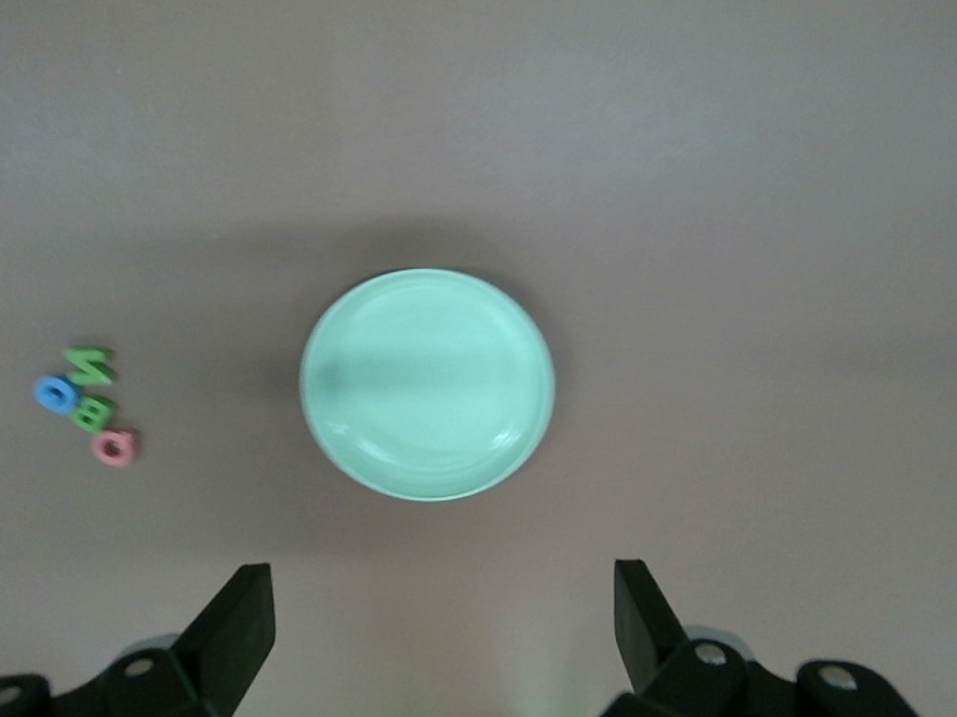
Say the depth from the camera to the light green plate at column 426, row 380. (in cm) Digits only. 48.5
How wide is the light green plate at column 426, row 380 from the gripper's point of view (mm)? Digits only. 201
